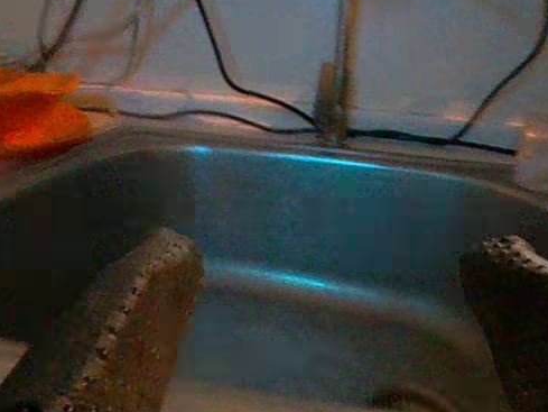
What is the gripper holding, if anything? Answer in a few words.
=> Nothing; its fingers are open.
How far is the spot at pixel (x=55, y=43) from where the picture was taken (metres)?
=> 0.594 meters
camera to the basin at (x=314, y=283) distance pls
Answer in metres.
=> 0.522 meters
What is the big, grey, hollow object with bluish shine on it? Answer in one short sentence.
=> It is a metal sink basin.
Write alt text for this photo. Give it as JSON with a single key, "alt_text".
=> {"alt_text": "Two dark, textured gripper fingers over a metal sink, with black cables along the wall behind and a bright orange item at the left."}
